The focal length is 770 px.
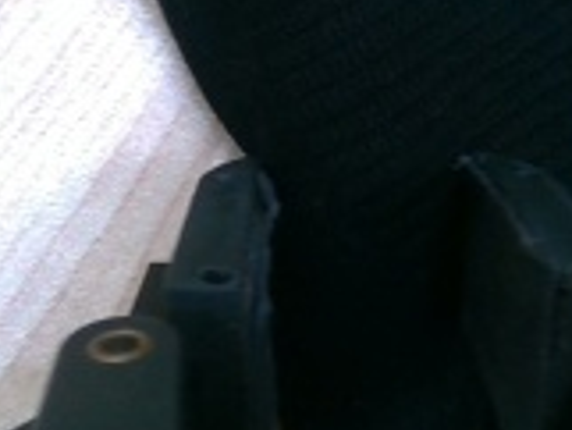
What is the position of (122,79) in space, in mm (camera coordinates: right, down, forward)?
(-23, -19, 110)

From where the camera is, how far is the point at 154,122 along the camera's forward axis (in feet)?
0.36

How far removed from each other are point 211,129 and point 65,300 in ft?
0.10

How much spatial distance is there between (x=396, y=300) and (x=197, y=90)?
1.61 inches

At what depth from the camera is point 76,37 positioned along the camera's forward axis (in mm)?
109

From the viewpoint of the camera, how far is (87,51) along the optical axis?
0.11 meters

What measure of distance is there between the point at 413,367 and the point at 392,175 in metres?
0.02

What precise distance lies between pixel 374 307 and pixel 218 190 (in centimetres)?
2.3

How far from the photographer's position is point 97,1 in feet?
0.36

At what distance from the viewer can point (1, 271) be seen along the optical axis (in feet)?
0.35

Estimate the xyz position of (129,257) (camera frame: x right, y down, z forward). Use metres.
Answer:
(-0.022, 0.006, 0.109)

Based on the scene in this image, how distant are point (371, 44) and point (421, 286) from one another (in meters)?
0.03

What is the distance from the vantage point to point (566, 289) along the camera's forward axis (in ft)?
0.23

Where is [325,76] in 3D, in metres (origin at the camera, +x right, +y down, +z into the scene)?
(0.005, -0.017, 0.093)

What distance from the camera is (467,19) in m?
0.10

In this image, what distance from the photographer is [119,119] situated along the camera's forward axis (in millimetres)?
110

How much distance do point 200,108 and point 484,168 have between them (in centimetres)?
4.2

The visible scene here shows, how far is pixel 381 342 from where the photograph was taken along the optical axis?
9.2cm
